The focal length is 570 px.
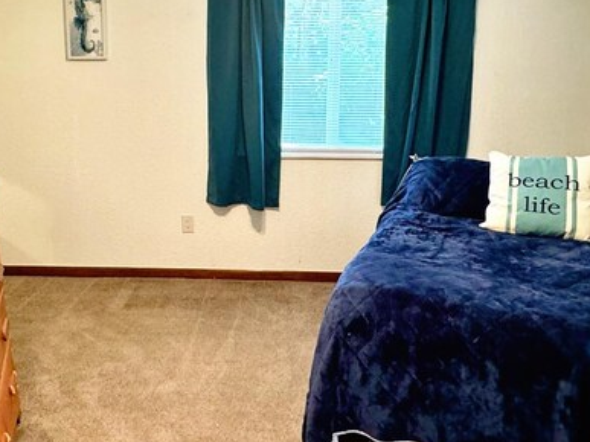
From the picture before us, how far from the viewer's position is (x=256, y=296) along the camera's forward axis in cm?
346

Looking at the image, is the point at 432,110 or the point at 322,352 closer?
the point at 322,352

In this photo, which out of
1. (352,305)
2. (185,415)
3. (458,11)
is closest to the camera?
(352,305)

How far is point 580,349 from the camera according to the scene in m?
1.70

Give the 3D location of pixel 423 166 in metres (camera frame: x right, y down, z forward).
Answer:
(0.68, -0.29, 3.03)

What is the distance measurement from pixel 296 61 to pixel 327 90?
0.26m

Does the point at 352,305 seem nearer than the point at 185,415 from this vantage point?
Yes

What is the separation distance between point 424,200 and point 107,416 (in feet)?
5.78

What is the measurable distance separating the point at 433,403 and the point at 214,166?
209 centimetres

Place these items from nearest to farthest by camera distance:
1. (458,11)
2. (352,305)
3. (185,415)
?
1. (352,305)
2. (185,415)
3. (458,11)

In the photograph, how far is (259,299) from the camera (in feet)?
11.2

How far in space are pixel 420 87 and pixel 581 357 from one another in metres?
1.96

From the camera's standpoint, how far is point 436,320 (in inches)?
72.4

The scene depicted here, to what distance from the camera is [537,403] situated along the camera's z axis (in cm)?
175

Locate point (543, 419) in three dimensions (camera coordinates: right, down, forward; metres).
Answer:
(0.74, 0.59, 1.76)

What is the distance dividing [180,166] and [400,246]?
5.74 ft

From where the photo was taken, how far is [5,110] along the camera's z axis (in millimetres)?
3497

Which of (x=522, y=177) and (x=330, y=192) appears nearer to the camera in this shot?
(x=522, y=177)

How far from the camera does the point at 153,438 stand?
2.17 m

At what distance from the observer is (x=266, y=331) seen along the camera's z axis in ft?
9.93

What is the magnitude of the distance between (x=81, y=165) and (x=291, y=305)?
1609 millimetres

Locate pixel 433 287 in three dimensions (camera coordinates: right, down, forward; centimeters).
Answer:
(46, 22, 192)

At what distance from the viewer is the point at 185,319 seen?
124 inches
